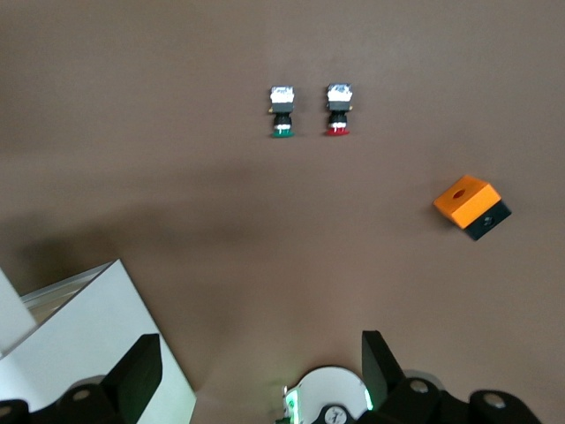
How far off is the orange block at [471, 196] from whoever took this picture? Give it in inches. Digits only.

20.7

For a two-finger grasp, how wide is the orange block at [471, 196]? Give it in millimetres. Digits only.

77

